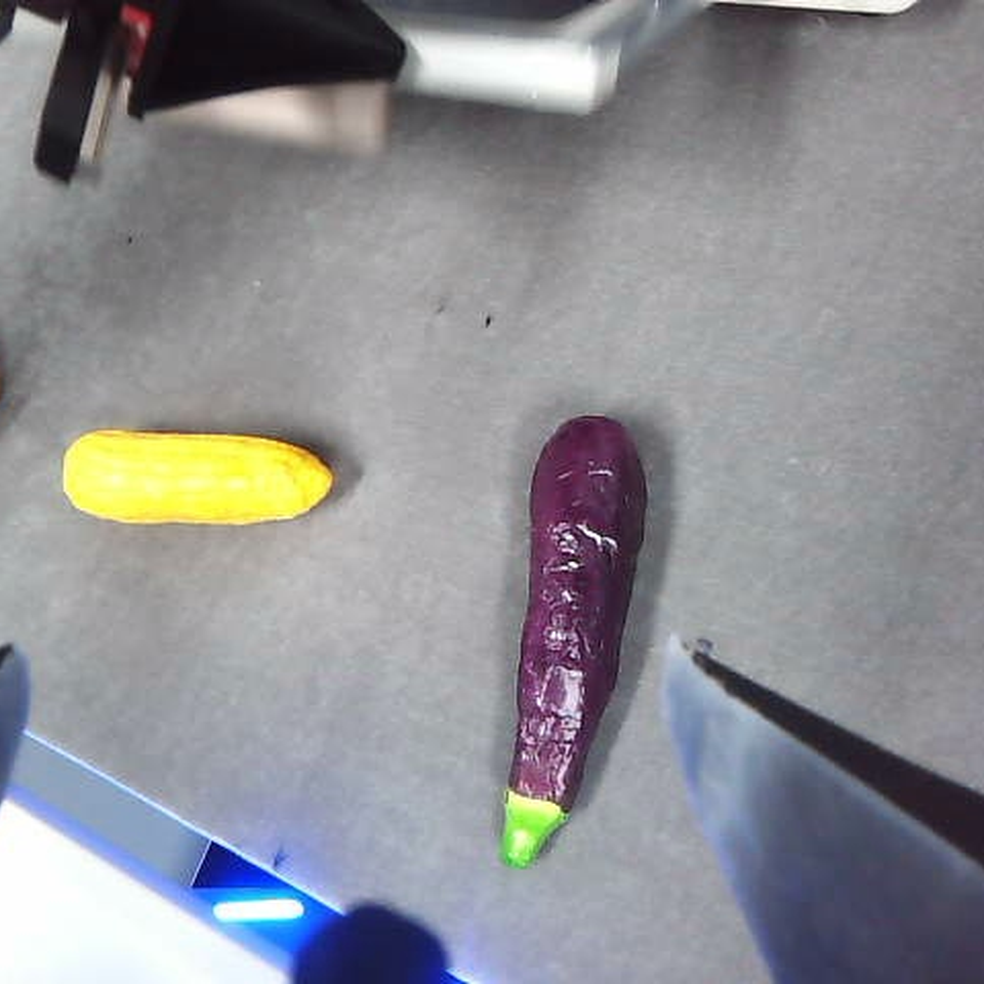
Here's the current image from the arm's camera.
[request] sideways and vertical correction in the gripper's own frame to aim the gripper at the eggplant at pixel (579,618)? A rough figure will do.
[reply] The gripper should go 0.08 m right and 0.09 m down.
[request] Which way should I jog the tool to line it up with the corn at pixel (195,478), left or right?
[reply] For the corn at pixel (195,478), it's left.
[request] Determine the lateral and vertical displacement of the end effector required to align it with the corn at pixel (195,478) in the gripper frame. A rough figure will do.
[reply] To line the gripper up with the corn at pixel (195,478) in its own frame, it should move 0.07 m left and 0.07 m down.
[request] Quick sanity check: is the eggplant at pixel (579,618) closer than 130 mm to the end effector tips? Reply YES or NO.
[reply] NO
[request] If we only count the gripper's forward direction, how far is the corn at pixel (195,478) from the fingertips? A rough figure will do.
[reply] Close to 0.26 m.
